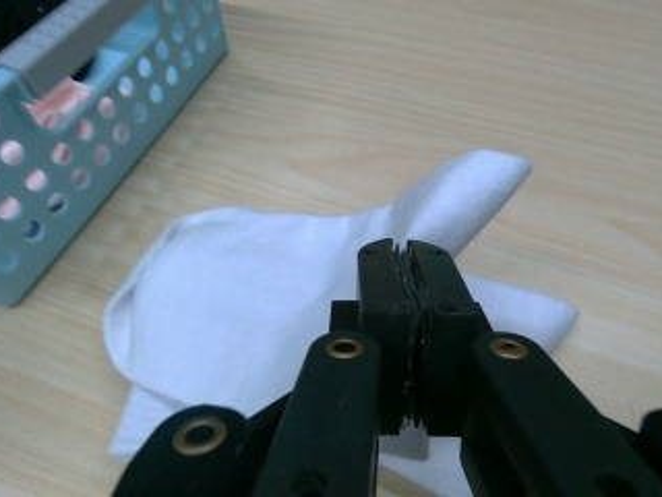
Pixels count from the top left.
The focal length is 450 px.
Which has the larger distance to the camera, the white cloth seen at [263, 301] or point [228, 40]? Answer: point [228, 40]
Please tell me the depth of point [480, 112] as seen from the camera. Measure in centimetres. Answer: approximately 24.7 cm
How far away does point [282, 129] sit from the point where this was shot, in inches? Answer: approximately 9.7 in
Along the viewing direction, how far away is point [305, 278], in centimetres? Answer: approximately 19.2 cm
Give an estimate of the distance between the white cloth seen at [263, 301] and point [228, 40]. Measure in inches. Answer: approximately 7.5 in
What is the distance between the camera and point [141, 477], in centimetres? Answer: approximately 5.2 cm
